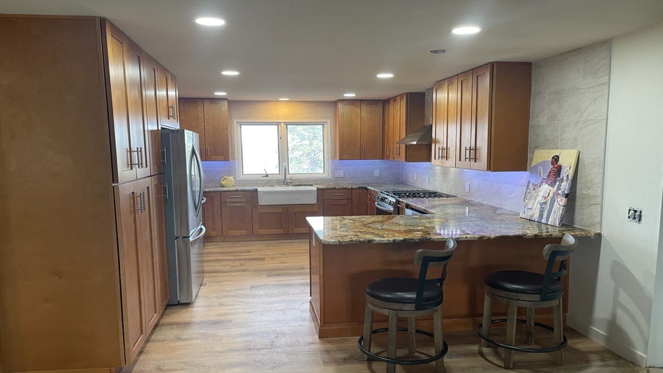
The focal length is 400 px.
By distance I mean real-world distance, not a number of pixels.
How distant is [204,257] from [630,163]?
455 centimetres

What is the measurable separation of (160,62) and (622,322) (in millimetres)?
3943

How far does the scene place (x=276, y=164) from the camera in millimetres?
6543

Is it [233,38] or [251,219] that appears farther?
[251,219]

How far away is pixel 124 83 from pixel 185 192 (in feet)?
3.92

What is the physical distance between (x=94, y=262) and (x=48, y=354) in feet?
2.05

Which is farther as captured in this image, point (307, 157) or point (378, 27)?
point (307, 157)

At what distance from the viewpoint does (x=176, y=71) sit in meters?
3.73

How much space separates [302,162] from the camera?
260 inches

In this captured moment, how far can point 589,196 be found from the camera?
2871 millimetres

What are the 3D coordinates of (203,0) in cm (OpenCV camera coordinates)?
(-61, -89, 189)

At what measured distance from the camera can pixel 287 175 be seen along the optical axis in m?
6.52

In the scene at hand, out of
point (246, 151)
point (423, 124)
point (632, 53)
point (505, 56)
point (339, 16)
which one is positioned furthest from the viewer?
point (246, 151)

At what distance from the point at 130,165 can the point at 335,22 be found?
1.55 meters

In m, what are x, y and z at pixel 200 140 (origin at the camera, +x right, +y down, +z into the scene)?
(-1.96, -0.69, 5.93)

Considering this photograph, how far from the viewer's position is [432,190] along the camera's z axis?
5.37 m

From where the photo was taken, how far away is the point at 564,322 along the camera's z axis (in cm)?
313

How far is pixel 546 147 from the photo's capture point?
3250mm

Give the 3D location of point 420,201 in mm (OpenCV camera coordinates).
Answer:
(985, 167, 4410)

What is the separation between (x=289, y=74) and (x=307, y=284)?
212cm

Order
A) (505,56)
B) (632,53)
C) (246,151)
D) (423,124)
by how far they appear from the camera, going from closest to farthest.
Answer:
(632,53) → (505,56) → (423,124) → (246,151)

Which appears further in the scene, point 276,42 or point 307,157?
point 307,157

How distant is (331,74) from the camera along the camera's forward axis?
12.8 ft
